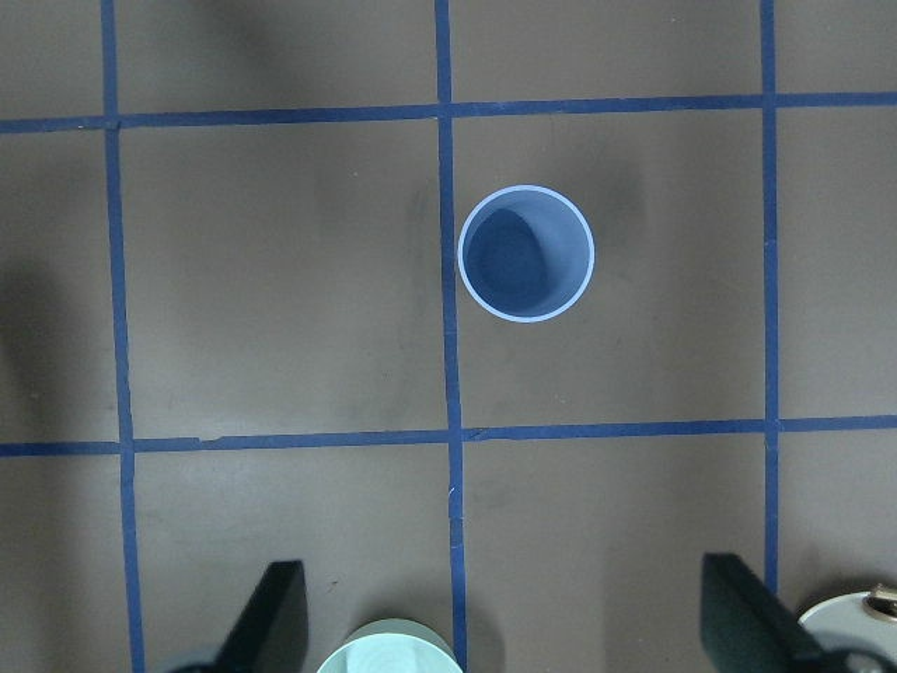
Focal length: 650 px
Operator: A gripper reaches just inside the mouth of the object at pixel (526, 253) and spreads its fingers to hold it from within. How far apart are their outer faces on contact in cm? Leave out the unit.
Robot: 7
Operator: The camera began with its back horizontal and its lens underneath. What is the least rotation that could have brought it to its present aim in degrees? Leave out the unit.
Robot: 4
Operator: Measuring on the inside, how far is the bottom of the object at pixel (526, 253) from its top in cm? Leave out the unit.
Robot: 10
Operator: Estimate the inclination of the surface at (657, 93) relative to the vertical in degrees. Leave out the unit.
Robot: 90
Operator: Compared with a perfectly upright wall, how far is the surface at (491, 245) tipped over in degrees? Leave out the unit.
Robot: 83
